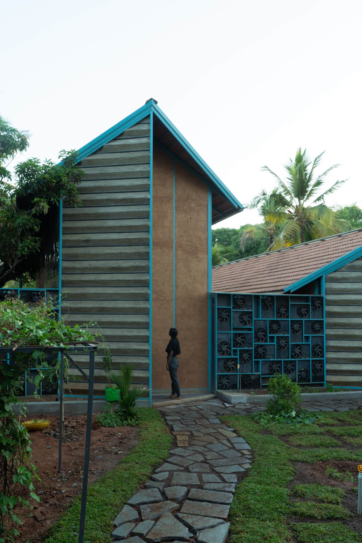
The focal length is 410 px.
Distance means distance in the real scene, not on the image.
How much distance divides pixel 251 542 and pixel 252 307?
6910mm

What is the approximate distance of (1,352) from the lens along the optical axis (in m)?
2.98

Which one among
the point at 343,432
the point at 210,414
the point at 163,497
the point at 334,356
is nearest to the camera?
the point at 163,497

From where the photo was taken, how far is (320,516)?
4.05 m

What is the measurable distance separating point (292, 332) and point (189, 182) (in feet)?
15.2

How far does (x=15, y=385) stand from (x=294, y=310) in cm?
812

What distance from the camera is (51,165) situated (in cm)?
846

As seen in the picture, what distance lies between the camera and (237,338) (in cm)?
1007

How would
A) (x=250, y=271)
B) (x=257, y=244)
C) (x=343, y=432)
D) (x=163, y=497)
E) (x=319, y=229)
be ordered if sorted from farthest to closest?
(x=257, y=244) → (x=319, y=229) → (x=250, y=271) → (x=343, y=432) → (x=163, y=497)

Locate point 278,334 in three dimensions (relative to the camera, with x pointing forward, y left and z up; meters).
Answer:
(10.30, -2.42, -1.56)

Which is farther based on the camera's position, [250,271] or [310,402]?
[250,271]

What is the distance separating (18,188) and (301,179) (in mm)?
17002

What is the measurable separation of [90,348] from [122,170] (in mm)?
6289

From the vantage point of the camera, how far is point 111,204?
9039mm

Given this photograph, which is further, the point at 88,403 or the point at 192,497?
the point at 192,497

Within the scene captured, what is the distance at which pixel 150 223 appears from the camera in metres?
8.88

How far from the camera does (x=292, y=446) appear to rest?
20.6ft

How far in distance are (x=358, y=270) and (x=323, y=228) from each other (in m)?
12.2

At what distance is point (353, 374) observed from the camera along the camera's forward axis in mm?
10297

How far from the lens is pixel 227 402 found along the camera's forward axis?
30.4 feet

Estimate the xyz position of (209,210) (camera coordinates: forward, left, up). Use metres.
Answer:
(10.80, -0.74, 1.60)

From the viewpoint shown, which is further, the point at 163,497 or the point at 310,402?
the point at 310,402

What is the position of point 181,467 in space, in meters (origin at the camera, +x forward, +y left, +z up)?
(5.42, -0.01, -2.57)
